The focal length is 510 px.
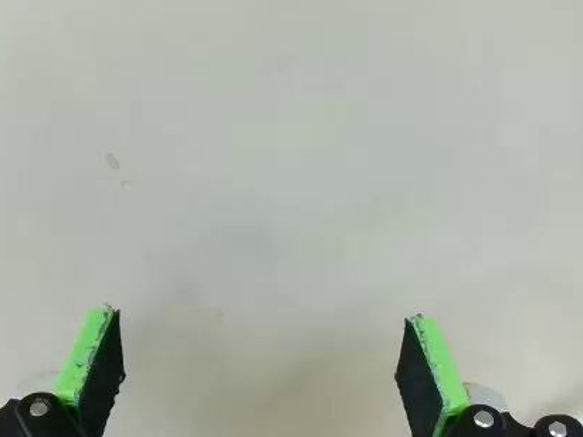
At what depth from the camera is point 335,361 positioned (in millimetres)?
234

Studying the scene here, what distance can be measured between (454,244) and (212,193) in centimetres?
11.7

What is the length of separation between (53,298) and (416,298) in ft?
0.587

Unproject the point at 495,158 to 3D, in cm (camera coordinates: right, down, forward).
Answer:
(10.0, -2.8, 23.7)

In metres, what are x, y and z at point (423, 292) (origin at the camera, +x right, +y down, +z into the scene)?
(0.062, 0.035, 0.235)

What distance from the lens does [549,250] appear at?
9.22 inches

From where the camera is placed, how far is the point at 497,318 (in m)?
0.233

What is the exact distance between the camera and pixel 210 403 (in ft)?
0.770

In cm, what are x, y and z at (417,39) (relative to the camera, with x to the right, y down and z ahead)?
(6.5, -8.8, 24.2)

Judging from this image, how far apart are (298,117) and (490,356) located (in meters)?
0.148

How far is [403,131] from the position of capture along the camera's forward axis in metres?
0.239

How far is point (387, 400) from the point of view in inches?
9.15

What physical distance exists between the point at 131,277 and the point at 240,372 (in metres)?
0.070

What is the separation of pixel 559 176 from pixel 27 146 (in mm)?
275

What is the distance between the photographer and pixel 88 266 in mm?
240

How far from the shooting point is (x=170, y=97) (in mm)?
244

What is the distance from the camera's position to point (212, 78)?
0.799 ft

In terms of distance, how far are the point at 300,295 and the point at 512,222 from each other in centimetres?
10.9
